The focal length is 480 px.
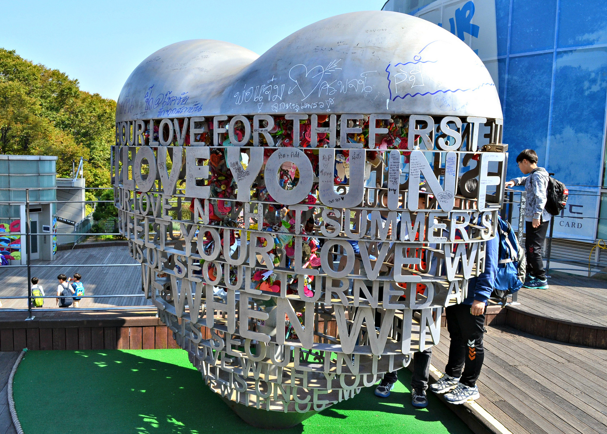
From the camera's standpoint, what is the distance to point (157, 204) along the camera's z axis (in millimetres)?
4043

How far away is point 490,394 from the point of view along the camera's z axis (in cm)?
480

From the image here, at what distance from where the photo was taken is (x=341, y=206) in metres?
3.24

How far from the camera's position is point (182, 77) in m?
3.94

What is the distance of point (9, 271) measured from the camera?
15.0 meters

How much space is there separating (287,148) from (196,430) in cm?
278

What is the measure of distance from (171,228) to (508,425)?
3449 mm

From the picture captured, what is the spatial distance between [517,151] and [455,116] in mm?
10335

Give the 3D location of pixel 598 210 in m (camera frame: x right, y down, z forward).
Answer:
(6.85, -0.15, 11.20)

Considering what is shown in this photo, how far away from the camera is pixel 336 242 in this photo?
3338 mm

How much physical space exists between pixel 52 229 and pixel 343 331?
1774 cm

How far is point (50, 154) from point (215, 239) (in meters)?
32.9

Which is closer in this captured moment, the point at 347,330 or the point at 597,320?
the point at 347,330

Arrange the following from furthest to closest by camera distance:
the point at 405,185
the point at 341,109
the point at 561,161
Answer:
the point at 561,161
the point at 405,185
the point at 341,109

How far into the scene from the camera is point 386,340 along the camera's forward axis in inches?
140

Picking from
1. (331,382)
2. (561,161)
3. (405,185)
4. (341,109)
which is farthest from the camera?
(561,161)

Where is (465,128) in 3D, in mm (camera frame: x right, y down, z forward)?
(1218, -666, 3633)

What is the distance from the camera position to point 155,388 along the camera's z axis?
513 cm

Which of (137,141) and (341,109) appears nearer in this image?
(341,109)

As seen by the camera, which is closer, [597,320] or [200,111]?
[200,111]

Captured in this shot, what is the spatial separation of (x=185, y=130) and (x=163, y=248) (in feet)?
3.41

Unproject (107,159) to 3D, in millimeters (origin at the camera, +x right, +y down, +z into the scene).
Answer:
(-16825, -4963, 41406)

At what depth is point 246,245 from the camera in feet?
11.7
